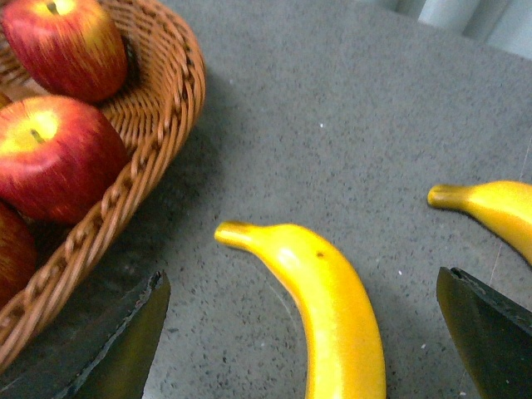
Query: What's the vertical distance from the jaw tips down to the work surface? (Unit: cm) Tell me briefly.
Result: The fingertips are 11.0 centimeters off the work surface.
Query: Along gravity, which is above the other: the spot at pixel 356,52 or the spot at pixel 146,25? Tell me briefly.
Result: The one that's higher is the spot at pixel 146,25.
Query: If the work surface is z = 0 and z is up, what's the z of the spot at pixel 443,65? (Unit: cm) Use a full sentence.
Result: The spot at pixel 443,65 is 0.0 centimeters above the work surface.
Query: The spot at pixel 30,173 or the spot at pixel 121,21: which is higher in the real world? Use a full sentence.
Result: Of the spot at pixel 30,173 and the spot at pixel 121,21, the spot at pixel 30,173 is higher.
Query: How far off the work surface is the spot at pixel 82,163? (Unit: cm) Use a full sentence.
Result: Relative to the work surface, the height of the spot at pixel 82,163 is 6.9 centimeters.
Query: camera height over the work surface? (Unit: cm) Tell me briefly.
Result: The lens's height over the work surface is 20.7 centimeters.
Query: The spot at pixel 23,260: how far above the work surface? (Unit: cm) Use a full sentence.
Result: Measured up from the work surface, the spot at pixel 23,260 is at 4.6 centimeters.
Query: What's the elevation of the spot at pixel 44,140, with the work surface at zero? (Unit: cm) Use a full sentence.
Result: Relative to the work surface, the height of the spot at pixel 44,140 is 7.8 centimeters.
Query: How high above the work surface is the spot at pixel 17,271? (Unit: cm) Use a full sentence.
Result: Relative to the work surface, the height of the spot at pixel 17,271 is 4.8 centimeters.
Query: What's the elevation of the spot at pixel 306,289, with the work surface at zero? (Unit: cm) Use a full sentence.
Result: The spot at pixel 306,289 is 3.4 centimeters above the work surface.
